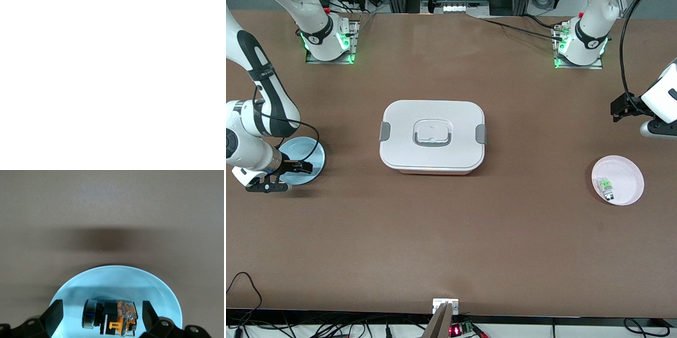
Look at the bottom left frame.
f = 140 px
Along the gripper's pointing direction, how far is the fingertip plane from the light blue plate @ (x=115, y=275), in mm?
Close to 19 mm.
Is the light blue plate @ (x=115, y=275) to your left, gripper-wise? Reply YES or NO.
NO
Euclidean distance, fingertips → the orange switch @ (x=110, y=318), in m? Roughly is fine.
Around 0.02 m to the orange switch @ (x=110, y=318).
